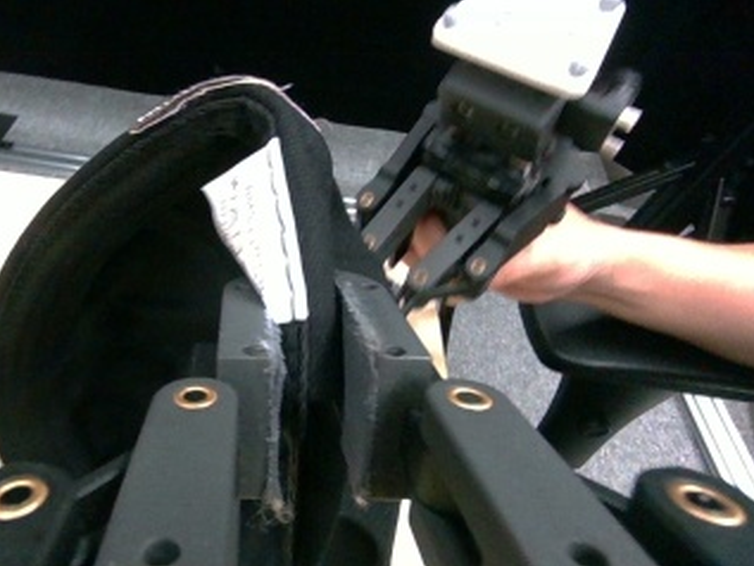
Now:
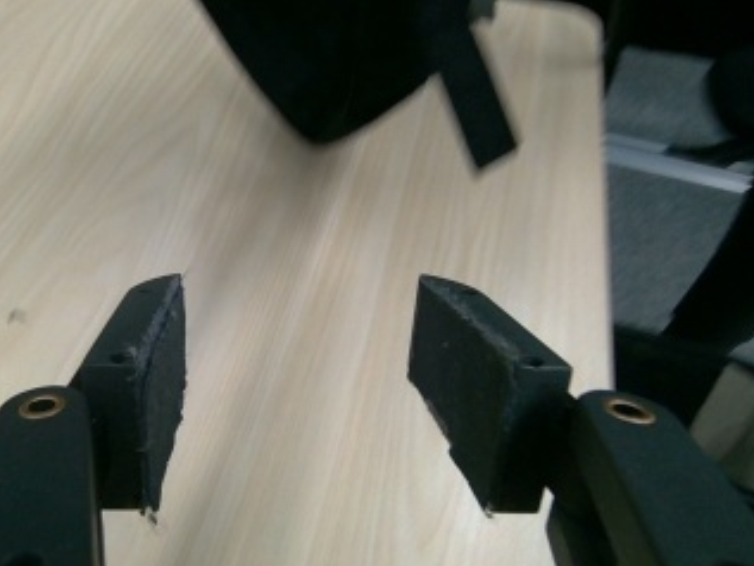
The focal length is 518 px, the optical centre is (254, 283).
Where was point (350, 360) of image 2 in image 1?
out of view
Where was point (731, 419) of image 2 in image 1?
out of view
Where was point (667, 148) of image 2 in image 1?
hidden
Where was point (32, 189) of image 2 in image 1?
out of view
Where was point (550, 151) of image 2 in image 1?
hidden
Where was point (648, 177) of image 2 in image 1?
hidden
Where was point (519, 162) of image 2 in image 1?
hidden
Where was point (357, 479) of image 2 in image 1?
out of view
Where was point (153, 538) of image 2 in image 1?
out of view
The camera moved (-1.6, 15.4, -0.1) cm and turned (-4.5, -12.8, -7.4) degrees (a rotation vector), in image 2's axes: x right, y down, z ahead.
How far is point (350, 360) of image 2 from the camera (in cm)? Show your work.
Match in image 1: out of view, so can't triangulate
Estimated depth ≈ 23.0 cm
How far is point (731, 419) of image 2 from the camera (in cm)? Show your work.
Match in image 1: out of view, so can't triangulate
Estimated depth ≈ 30.0 cm
